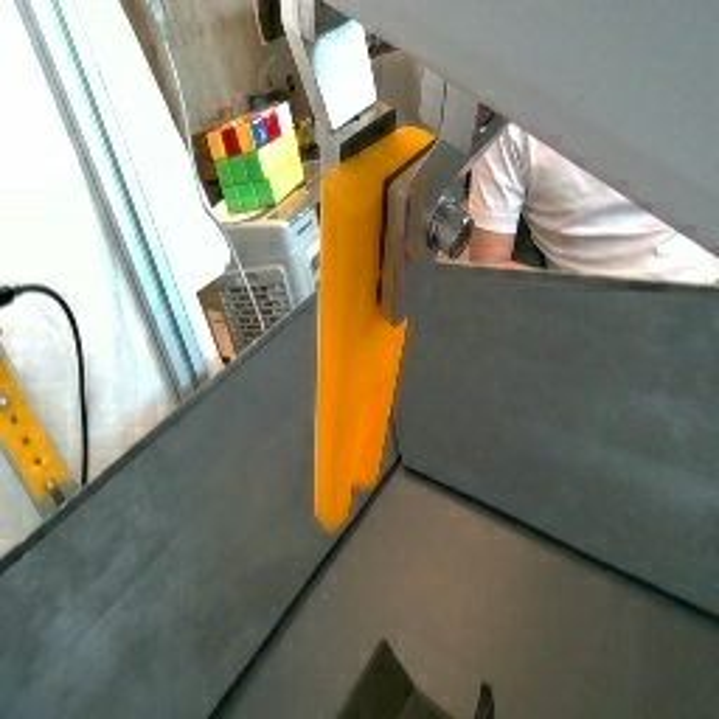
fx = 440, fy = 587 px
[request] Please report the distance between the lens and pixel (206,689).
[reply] around 41.0cm
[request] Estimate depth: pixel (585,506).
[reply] around 42.6cm
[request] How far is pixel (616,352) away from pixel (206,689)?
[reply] around 46.7cm
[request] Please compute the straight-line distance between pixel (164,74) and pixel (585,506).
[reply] around 266.6cm
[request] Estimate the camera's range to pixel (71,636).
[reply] around 39.0cm
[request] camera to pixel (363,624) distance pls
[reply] around 43.8cm
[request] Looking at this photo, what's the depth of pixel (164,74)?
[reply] around 239.2cm
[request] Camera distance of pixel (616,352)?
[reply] around 43.5cm
